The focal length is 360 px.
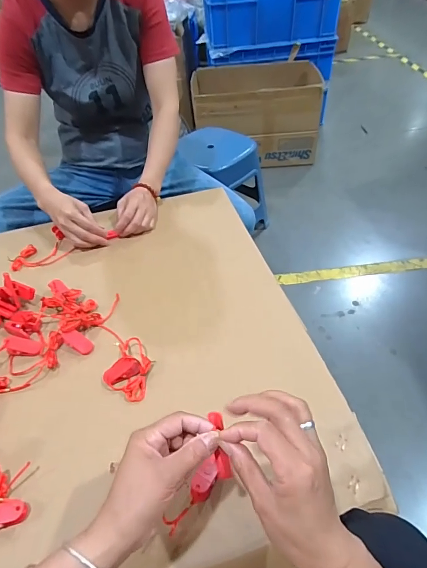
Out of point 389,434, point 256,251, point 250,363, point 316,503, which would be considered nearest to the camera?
point 316,503

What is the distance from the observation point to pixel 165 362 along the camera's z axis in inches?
19.74

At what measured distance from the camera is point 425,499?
72.5 cm

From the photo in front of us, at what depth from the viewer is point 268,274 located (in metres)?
0.606

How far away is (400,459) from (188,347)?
609 millimetres

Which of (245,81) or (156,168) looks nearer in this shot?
(156,168)

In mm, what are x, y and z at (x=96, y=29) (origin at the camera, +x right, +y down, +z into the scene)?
(-242, -527, 738)

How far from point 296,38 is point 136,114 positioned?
120.9 centimetres

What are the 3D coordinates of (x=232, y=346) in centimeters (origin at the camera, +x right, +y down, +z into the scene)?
(2.8, 9.1, 52.0)

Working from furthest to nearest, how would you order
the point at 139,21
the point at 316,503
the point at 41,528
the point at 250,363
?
1. the point at 139,21
2. the point at 250,363
3. the point at 41,528
4. the point at 316,503

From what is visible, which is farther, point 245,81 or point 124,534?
point 245,81

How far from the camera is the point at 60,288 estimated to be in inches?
22.96

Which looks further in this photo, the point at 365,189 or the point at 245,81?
the point at 245,81

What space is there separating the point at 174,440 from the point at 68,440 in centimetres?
17.6

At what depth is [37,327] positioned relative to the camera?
544mm

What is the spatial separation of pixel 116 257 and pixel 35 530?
41.5cm

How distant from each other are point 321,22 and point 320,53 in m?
0.120

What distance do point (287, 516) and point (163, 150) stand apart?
0.705 m

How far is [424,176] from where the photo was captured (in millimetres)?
1523

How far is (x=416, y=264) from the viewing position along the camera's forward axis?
1.150 meters

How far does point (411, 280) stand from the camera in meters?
1.119

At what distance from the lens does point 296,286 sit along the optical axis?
114.9 centimetres

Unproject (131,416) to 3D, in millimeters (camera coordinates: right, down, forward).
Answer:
(-105, 170, 457)
